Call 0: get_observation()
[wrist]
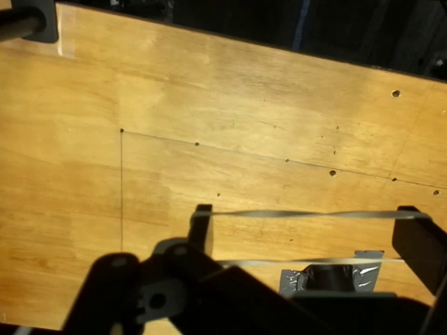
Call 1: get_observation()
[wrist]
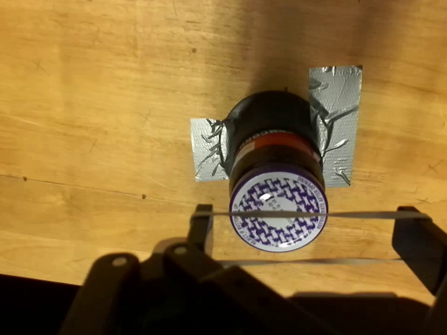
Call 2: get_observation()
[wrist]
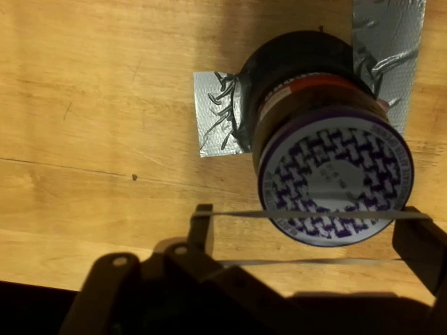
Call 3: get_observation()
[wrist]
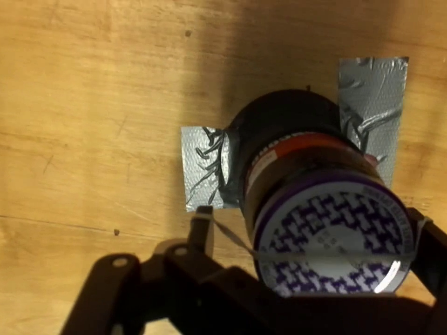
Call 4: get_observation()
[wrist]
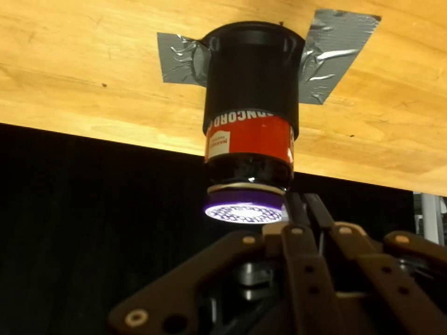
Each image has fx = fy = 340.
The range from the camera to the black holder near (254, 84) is 0.258 meters.
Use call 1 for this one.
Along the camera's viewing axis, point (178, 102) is 0.346 meters out.
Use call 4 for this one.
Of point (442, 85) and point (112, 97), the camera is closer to point (442, 85).
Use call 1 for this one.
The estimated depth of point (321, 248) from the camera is 0.400 meters.
